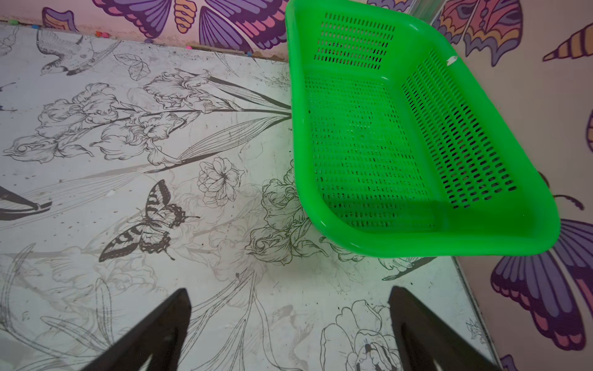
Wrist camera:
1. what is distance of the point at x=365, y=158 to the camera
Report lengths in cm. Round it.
31 cm
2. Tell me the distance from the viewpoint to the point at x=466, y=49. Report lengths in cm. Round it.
31 cm
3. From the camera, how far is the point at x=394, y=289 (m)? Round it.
0.09 m
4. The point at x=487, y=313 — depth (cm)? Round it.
27 cm
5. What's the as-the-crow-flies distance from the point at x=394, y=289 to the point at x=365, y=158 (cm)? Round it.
24 cm
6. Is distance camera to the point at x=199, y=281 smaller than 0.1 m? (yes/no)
No
